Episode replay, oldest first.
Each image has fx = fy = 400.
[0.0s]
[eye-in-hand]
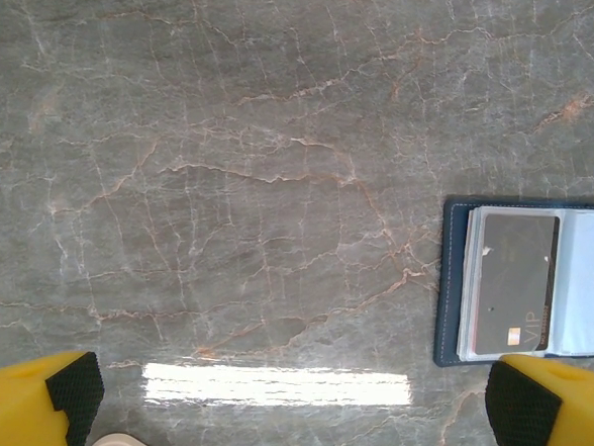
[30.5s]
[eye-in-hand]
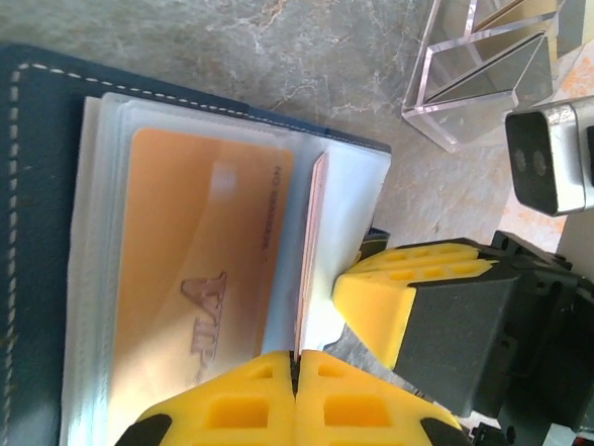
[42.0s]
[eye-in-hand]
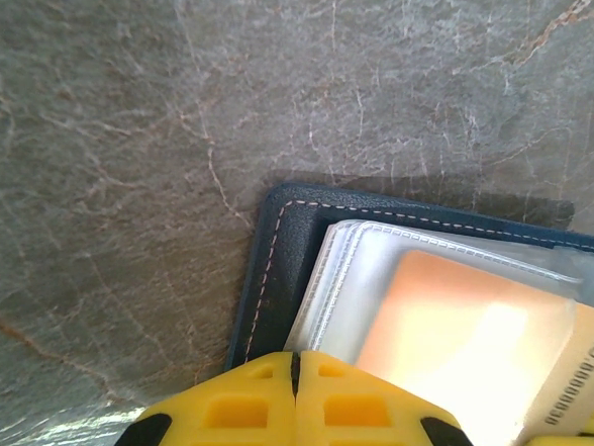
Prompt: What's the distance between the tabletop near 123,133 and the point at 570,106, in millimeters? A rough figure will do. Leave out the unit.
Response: 109

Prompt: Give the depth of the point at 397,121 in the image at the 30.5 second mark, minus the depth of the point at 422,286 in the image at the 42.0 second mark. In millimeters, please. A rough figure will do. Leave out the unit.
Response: 112

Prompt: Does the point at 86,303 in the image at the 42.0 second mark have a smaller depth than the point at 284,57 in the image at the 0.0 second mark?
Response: yes

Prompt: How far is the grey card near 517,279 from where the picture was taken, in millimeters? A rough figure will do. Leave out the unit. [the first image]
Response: 244

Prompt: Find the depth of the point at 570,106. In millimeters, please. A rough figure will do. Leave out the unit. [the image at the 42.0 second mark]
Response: 105

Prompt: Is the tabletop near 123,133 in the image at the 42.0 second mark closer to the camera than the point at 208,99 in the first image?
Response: yes

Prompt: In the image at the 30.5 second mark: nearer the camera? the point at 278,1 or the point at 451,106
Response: point at 278,1

